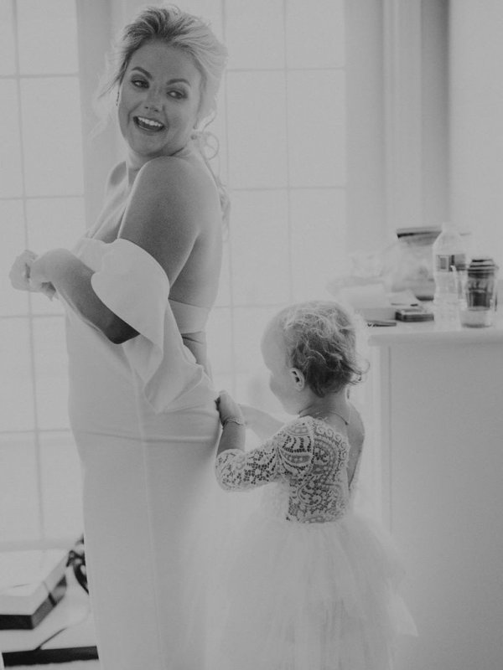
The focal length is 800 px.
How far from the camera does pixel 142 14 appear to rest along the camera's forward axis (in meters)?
1.37

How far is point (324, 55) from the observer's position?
248 cm

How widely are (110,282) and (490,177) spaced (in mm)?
1283

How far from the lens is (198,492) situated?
4.72 feet

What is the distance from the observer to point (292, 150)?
2.51 m

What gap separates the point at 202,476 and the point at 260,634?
286 millimetres

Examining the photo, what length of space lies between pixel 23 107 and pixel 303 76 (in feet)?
2.87

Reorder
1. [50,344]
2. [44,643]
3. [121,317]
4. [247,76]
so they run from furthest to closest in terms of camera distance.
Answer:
[50,344] → [247,76] → [44,643] → [121,317]

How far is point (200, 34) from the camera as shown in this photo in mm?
1384

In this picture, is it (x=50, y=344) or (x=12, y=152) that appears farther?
(x=50, y=344)

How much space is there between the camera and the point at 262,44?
8.07 feet

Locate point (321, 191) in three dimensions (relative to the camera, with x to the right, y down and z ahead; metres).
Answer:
(0.22, -0.46, 2.54)

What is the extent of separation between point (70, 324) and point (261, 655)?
2.14 feet

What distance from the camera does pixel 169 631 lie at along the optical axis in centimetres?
142

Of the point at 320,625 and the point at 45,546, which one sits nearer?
the point at 320,625

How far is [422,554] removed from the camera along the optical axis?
162 centimetres

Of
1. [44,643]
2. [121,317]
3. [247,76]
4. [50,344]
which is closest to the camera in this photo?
[121,317]

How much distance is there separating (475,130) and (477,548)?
1.20 m

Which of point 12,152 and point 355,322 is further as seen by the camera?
point 12,152

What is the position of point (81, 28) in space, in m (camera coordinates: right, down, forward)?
(-0.52, -0.93, 2.44)

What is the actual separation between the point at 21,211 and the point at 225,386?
866 mm

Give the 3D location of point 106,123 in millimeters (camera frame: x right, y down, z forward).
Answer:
(-282, -410, 1555)

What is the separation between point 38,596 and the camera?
220 cm
